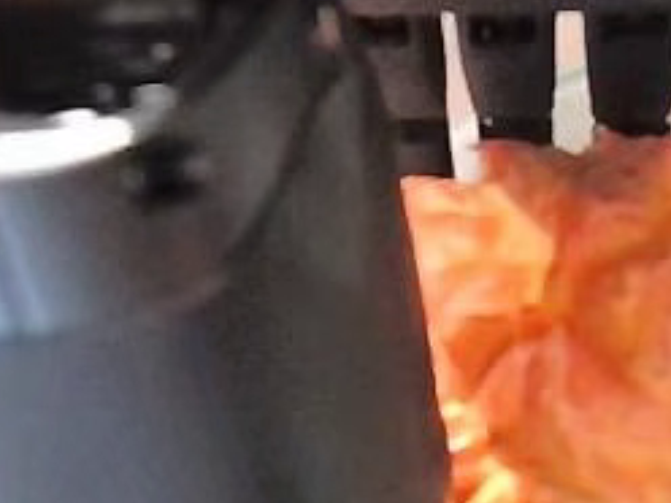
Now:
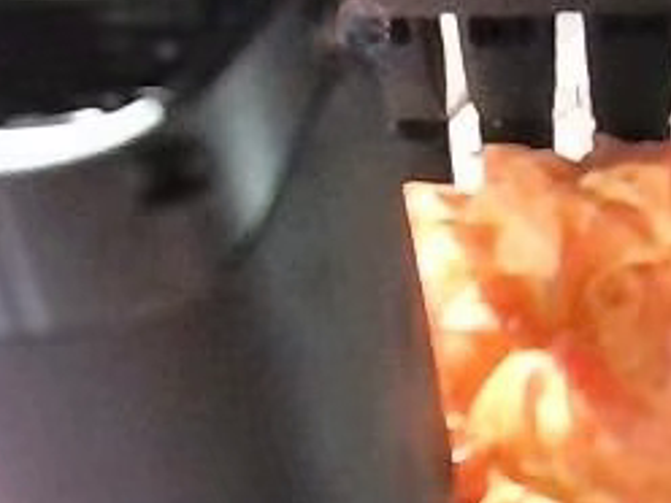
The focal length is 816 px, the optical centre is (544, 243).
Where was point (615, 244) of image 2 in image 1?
moved
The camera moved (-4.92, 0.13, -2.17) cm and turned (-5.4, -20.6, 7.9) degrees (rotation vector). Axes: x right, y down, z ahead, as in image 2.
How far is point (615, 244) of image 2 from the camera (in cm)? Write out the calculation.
Same point in image 1: it moved, so can't triangulate
Depth by eye ≈ 9.8 cm
